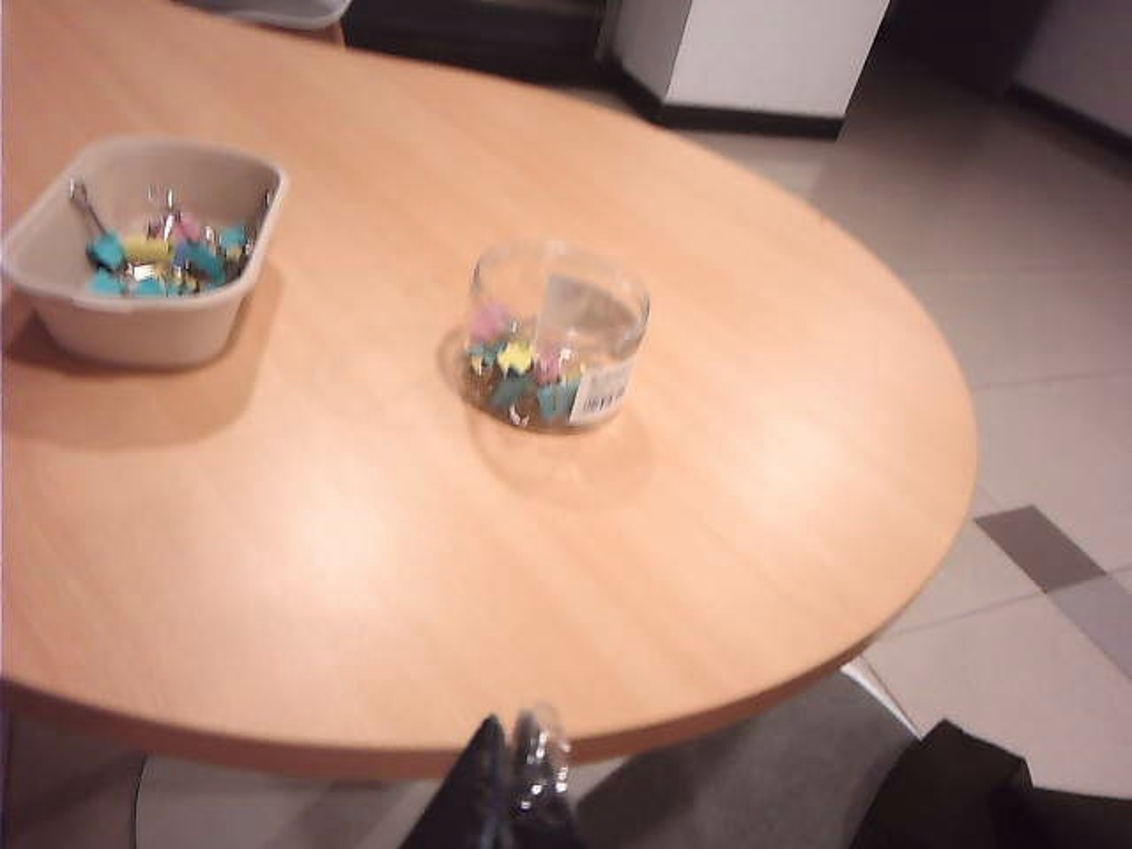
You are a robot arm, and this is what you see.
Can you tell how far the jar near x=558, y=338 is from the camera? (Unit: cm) It's 41.8 cm away.
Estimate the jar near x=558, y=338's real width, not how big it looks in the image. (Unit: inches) Best guess: 3.6 in.
